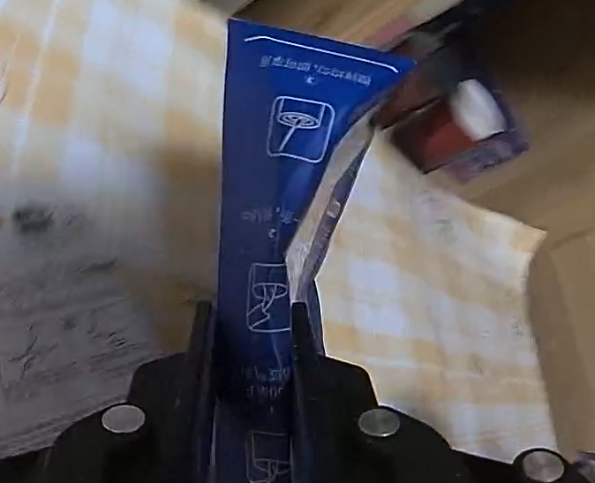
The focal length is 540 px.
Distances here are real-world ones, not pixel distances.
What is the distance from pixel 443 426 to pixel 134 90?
1.037 ft

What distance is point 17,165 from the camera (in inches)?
7.88

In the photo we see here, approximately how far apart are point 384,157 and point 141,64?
253mm

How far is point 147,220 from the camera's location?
0.247m

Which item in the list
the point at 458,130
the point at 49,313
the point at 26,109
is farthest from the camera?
the point at 458,130

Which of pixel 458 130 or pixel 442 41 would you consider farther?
pixel 442 41

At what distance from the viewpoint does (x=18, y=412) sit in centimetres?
16.4

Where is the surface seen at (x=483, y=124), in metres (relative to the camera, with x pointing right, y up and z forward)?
(0.199, 0.120, 0.544)

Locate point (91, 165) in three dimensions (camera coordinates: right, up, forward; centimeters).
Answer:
(-9.3, 3.3, 23.2)

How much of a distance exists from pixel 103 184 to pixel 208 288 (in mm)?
70

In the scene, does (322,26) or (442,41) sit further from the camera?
(442,41)

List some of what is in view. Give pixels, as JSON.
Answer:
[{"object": "flattened dark blue packet", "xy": [297, 224]}]

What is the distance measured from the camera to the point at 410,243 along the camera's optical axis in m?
0.451

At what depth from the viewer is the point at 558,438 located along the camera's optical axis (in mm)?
647

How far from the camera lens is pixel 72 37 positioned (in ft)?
0.818

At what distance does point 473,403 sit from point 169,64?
0.365m

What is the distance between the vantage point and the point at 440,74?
1.769 feet

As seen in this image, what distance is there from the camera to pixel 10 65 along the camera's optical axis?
0.213 meters
